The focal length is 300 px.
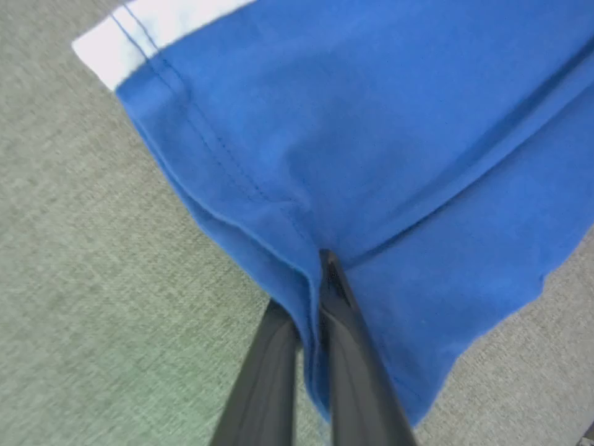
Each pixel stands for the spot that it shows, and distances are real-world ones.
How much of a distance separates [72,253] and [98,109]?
0.06 metres

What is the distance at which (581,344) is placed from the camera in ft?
0.43

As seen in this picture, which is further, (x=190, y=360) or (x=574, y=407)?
(x=574, y=407)

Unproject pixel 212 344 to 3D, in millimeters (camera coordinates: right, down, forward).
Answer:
(-30, 44, 114)

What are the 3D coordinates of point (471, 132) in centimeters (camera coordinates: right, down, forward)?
(6.8, -3.5, 11.2)

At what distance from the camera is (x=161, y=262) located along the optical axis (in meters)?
0.12

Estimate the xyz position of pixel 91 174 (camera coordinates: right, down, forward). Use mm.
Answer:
(-77, -18, 119)

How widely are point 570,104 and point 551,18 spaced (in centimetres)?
3.7

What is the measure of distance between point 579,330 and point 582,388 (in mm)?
34

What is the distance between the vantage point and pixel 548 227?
0.380 ft

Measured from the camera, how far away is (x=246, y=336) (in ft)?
0.37

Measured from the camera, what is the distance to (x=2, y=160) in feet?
0.40

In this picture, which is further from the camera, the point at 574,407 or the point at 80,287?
the point at 574,407

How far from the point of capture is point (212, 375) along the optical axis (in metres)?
0.11

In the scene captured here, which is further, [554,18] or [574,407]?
[574,407]

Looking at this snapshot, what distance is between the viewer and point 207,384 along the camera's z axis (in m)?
0.11

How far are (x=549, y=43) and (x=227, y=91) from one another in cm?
13.4

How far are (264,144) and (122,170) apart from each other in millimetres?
57

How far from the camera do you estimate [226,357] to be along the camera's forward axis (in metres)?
0.11

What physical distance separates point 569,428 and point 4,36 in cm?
31.7

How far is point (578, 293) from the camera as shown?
127mm
